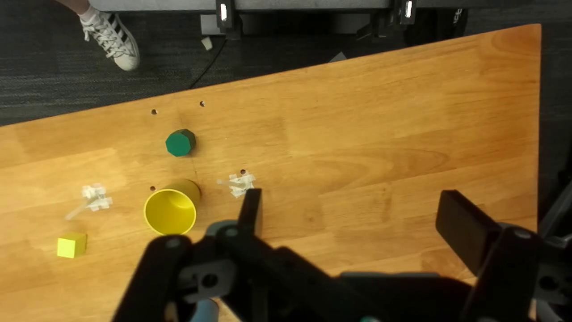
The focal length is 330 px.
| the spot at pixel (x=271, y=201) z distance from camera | 0.58 meters |
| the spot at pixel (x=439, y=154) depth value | 0.57 meters |
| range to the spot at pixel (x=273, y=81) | 0.53 meters |
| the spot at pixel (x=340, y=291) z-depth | 0.08 meters |
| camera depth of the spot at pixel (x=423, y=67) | 0.53 meters |
